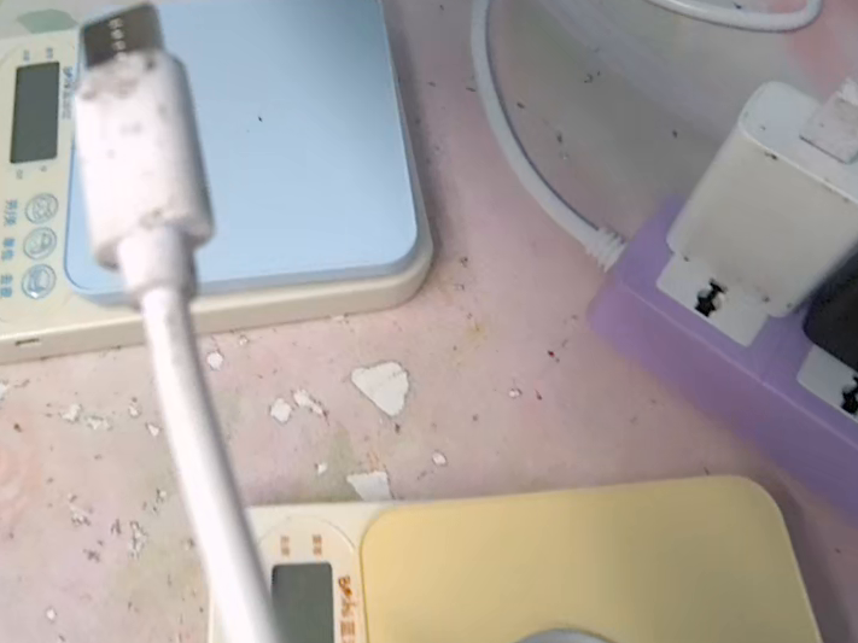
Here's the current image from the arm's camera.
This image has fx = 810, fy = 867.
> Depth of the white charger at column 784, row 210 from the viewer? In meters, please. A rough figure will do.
Around 0.24 meters.
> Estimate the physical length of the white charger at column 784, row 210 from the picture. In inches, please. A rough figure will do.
Around 3 inches.
